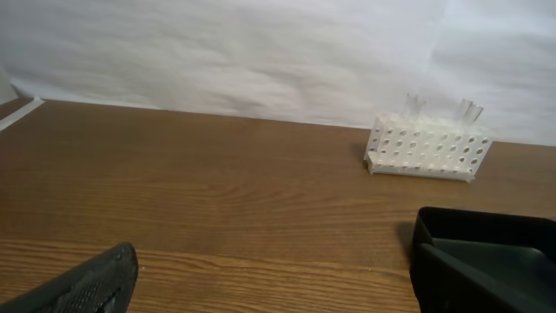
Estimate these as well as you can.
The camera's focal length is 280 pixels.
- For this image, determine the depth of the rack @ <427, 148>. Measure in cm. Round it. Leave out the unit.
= 45
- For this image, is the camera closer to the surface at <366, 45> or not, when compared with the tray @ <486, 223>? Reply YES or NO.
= NO
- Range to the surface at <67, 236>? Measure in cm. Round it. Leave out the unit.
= 31
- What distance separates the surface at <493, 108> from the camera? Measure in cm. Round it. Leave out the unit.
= 60
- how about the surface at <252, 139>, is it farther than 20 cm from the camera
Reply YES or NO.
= YES
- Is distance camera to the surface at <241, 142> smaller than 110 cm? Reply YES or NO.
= YES
